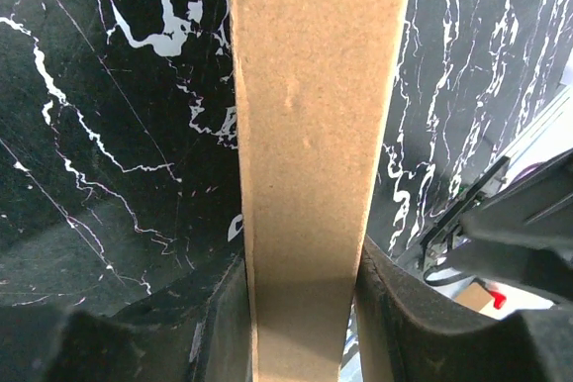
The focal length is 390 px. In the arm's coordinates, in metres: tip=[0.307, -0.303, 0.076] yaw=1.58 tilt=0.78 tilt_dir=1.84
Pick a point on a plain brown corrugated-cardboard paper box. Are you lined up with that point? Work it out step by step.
Plain brown corrugated-cardboard paper box: at (318, 16)
Where the gripper would land if it went straight down: (217, 170)
Gap right in the image ≈ -0.017 m (measured in the arm's xy plane; from this camera angle, the point appears right of the landing spot)
Gap up in the image ≈ 0.089 m
Image right, in the arm's axes = (cos(yaw), sin(yaw)) = (cos(1.58), sin(1.58)) = (-0.009, 1.000)
Image up, in the arm's axes = (-sin(yaw), cos(yaw)) = (-1.000, -0.009)
Move = gap right * image right + gap up * image up = -0.017 * (-0.009, 1.000) + 0.089 * (-1.000, -0.009) = (-0.089, -0.018) m
New position = tip + move = (0.307, -0.303) + (-0.089, -0.018) = (0.218, -0.321) m
Distance to move = sqrt((-0.089)^2 + (-0.018)^2) = 0.091 m
Lined up (within 0.02 m)? 0.091 >= 0.02, so no
